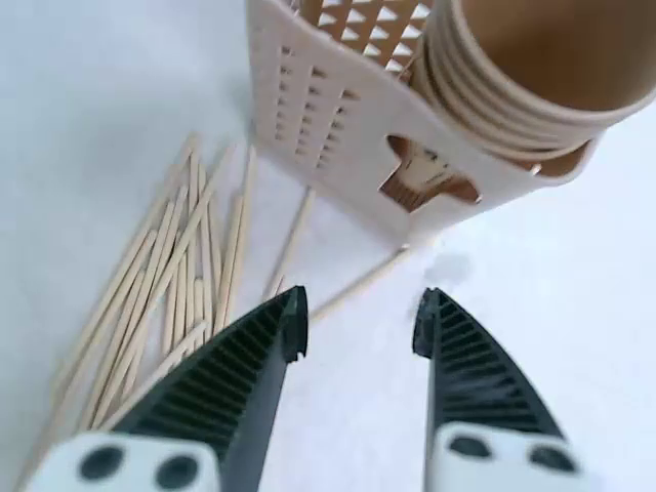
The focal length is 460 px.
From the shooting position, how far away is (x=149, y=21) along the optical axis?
0.330 meters

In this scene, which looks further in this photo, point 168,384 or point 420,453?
point 420,453

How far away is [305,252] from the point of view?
316 millimetres

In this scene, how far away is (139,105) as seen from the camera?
0.319 m

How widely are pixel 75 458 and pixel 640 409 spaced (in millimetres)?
372

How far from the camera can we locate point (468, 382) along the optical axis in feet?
0.311

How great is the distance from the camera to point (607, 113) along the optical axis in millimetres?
149

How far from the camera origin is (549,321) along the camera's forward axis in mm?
330

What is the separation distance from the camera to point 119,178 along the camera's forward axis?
309mm

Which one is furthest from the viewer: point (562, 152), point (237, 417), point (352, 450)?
point (352, 450)

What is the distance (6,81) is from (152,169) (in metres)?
0.115

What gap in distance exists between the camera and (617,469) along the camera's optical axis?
12.63 inches

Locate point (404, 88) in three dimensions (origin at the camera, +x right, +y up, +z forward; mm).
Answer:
(24, 57, 167)

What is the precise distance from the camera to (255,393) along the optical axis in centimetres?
9.6

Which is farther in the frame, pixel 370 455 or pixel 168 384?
pixel 370 455

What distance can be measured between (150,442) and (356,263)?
0.814 ft

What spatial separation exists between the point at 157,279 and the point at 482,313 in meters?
0.221

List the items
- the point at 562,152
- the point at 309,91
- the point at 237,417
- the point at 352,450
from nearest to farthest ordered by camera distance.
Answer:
1. the point at 237,417
2. the point at 562,152
3. the point at 309,91
4. the point at 352,450

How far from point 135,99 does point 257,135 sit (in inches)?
3.50

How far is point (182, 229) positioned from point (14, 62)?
163 millimetres

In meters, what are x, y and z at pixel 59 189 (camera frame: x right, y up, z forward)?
(-0.181, 0.037, 0.303)

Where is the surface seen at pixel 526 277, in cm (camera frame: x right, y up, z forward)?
(13.6, -2.2, 33.3)
